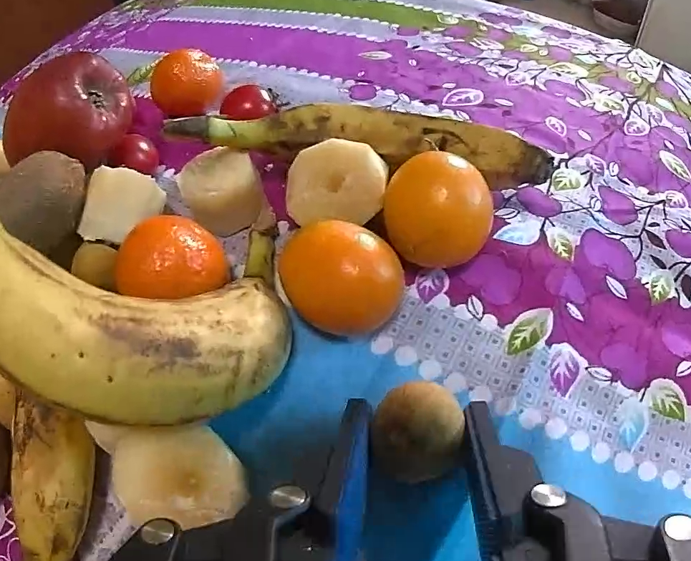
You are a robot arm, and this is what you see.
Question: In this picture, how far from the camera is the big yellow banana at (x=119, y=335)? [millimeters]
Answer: Roughly 87 millimeters.

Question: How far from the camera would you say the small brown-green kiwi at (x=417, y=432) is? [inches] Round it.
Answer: Looks like 4 inches.

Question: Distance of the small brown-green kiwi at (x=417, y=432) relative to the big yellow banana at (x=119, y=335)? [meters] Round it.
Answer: roughly 0.07 meters

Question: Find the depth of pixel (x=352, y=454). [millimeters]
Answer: Approximately 91 millimeters.

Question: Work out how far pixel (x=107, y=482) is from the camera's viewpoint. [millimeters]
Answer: Depth: 123 millimeters.

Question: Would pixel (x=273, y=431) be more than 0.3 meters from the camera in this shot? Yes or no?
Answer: no

